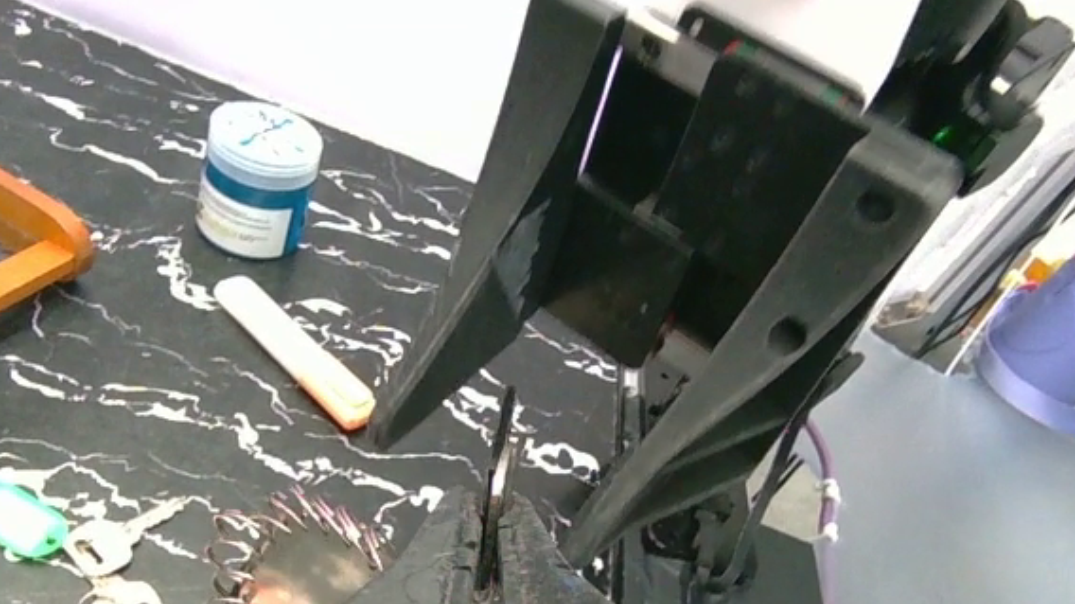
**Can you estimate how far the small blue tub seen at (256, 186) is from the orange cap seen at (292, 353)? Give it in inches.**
4.0 in.

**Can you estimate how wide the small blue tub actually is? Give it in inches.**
2.4 in.

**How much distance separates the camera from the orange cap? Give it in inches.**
17.3 in.

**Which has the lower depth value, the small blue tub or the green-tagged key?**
The green-tagged key.

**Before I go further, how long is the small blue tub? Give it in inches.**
3.6 in.

